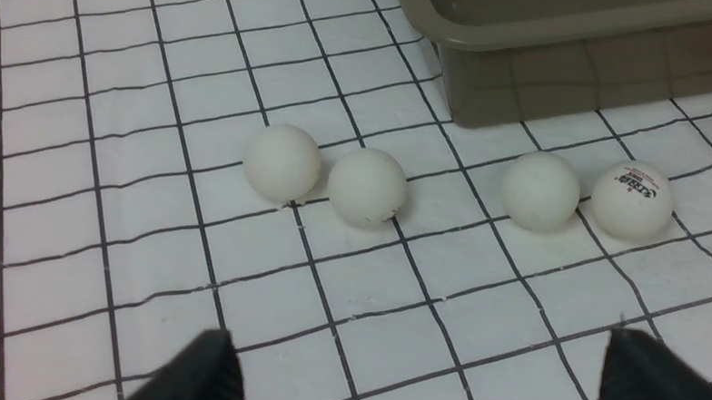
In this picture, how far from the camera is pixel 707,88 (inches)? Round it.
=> 19 in
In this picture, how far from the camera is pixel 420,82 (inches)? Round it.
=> 20 in
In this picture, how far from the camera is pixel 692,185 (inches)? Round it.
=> 18 in
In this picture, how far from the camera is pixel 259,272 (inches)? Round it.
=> 16 in
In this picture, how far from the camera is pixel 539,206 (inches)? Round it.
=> 16 in
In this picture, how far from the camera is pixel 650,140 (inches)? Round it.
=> 19 in
